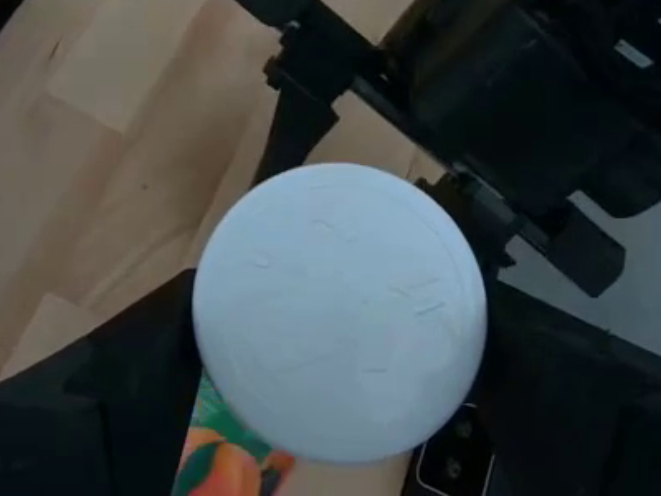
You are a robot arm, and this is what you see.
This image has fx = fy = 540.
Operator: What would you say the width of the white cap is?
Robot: roughly 4.8 cm
